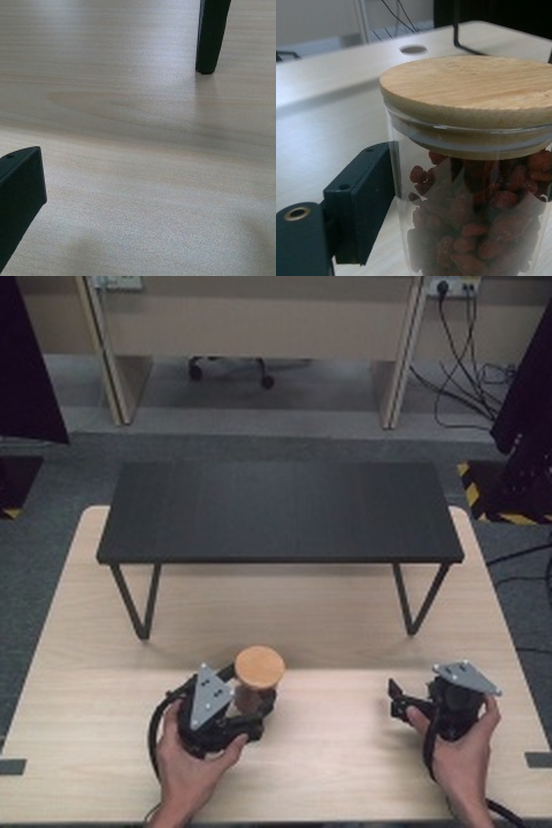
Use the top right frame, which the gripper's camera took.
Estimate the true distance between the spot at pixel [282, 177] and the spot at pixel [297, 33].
126 cm
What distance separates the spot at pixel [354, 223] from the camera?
7 cm
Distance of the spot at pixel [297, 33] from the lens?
129 cm
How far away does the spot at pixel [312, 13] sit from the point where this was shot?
127 cm
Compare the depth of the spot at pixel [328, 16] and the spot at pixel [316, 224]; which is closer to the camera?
The spot at pixel [316, 224]
